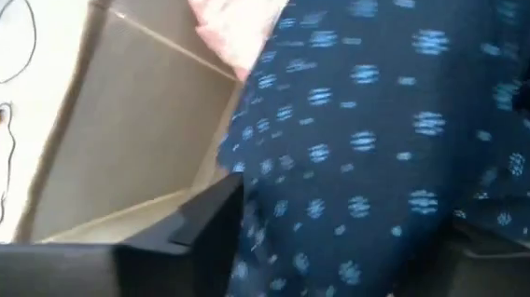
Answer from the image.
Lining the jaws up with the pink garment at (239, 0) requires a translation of 3.2 cm to the left and 6.8 cm up.
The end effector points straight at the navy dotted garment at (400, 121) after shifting 1.9 cm to the right and 3.4 cm up.
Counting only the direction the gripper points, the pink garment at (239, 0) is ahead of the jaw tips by 9.1 cm.
